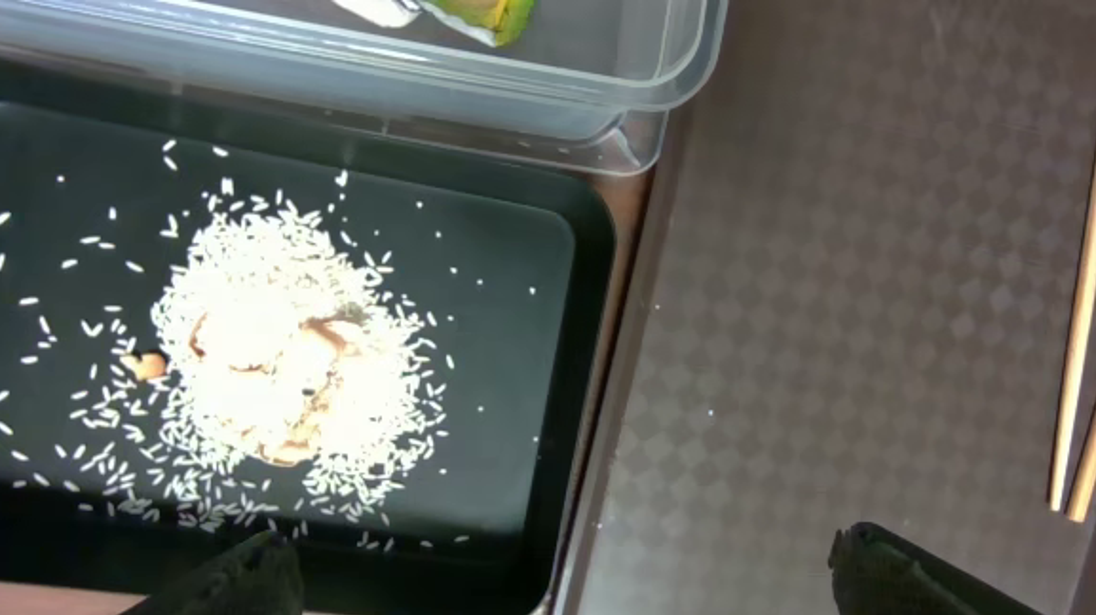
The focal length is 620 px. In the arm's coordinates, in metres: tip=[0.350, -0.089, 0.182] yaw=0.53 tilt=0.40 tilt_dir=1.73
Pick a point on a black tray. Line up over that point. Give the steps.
Black tray: at (52, 124)
Where the gripper would land: (495, 382)
Offset right in the picture ≈ -0.178 m
Offset up in the picture ≈ 0.106 m
Picture right, in the arm's axes = (cos(yaw), sin(yaw)) = (cos(0.53), sin(0.53)) = (0.863, 0.506)
Picture up, in the arm's axes = (-sin(yaw), cos(yaw)) = (-0.506, 0.863)
Move = offset right * picture right + offset up * picture up = -0.178 * (0.863, 0.506) + 0.106 * (-0.506, 0.863) = (-0.207, 0.001) m
Goal = tip + move = (0.350, -0.089) + (-0.207, 0.001) = (0.143, -0.088) m
Distance to move = sqrt((-0.207)^2 + 0.001^2) = 0.207 m
Lined up before the move (within 0.02 m)? 0.207 >= 0.02, so no
